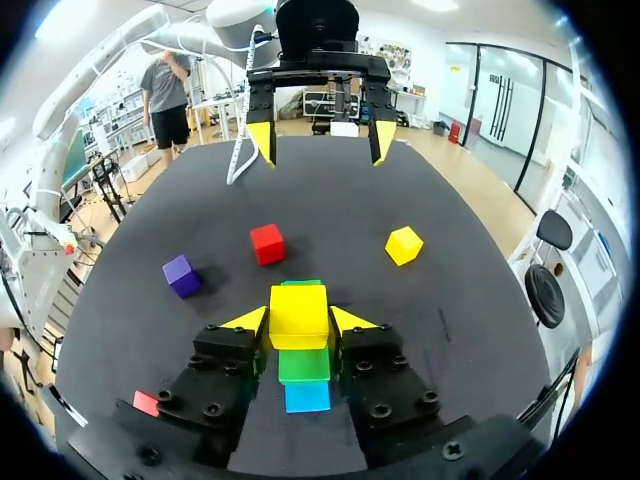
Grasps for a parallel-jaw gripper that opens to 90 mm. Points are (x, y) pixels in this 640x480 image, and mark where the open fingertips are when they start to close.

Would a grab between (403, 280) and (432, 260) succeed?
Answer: No

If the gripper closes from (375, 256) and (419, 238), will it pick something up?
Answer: Yes

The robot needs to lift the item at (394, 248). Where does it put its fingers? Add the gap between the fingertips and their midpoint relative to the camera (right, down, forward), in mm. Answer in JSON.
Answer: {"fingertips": [[376, 232], [426, 270]], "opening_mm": 81, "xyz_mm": [114, 22, 239]}

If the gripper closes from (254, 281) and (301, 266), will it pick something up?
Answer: No

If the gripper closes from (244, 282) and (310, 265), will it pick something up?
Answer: No

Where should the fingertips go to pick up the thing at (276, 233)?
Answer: [[246, 255], [289, 242]]

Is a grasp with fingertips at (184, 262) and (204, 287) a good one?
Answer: Yes

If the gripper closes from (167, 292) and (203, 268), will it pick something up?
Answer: Yes

